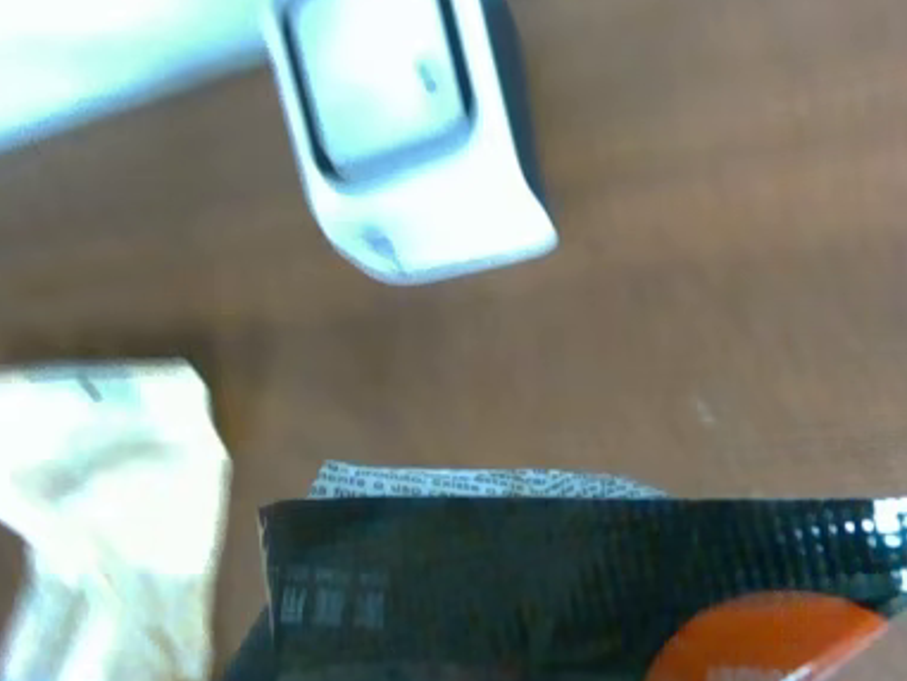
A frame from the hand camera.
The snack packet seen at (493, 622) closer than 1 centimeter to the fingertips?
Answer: no
